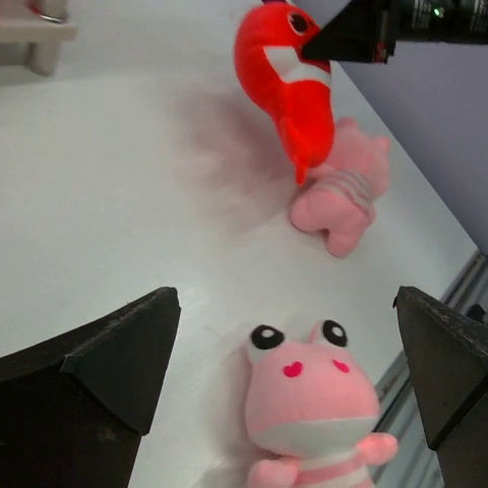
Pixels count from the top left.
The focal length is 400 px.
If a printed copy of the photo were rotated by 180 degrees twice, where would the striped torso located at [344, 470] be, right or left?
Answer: right
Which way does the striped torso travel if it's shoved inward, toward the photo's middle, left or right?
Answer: left
